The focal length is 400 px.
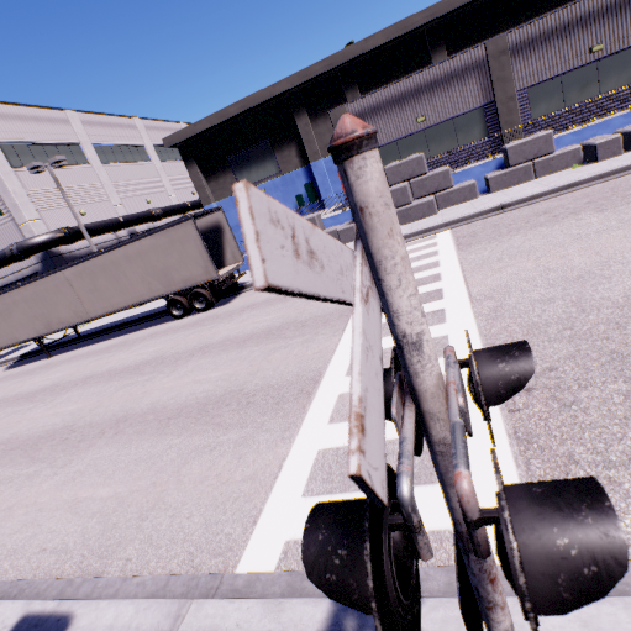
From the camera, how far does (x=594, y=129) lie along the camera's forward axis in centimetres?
1767

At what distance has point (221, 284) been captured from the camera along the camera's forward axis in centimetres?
1928

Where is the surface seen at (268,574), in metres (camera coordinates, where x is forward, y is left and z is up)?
(3.68, 0.44, -2.47)

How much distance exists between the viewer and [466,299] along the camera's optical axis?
27.7ft

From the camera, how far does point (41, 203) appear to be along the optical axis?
92.5ft

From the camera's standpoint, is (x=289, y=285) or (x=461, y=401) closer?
(x=289, y=285)

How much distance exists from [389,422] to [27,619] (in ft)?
14.6

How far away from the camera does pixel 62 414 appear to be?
1127 cm

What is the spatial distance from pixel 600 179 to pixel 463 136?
826 centimetres

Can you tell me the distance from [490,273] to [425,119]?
47.8 feet

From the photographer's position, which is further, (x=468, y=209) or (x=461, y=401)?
(x=468, y=209)

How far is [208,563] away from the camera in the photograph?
4179 mm

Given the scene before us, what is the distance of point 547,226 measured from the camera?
446 inches

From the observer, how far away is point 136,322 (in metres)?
22.1

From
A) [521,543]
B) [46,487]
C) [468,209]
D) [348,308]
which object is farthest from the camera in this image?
[468,209]

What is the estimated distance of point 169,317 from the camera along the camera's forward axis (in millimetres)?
20139

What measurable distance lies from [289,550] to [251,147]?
32.3 meters

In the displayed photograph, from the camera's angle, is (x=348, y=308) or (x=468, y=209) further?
(x=468, y=209)

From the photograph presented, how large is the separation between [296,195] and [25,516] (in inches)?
1133

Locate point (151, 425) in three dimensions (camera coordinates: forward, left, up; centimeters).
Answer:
(825, 339, -230)

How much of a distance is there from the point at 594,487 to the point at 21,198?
3349cm

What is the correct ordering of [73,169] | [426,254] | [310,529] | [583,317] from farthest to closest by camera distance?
[73,169]
[426,254]
[583,317]
[310,529]

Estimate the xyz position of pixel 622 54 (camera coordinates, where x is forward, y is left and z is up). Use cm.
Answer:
(1792, -1399, 1179)
